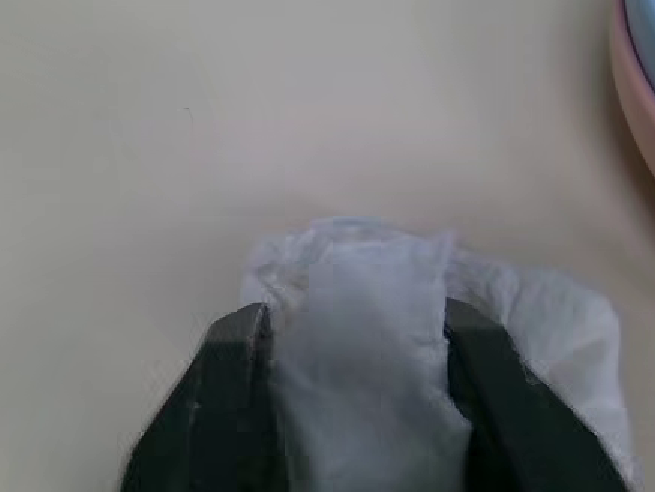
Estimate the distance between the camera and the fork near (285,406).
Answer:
no fork in this image
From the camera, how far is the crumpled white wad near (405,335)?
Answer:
6.9 cm
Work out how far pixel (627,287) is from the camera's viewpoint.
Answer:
12.2 cm
